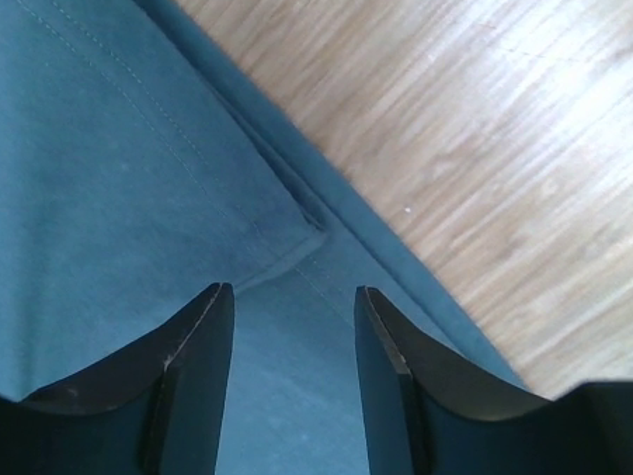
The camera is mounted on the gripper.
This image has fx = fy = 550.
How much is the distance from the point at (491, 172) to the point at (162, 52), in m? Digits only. 0.10
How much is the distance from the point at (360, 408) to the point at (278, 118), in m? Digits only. 0.11
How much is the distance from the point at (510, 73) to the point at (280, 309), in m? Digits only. 0.10
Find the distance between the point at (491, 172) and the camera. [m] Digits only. 0.16
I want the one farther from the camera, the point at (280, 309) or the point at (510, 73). point at (280, 309)
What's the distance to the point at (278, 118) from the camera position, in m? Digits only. 0.16
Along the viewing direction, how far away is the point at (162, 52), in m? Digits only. 0.16
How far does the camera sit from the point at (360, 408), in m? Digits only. 0.20
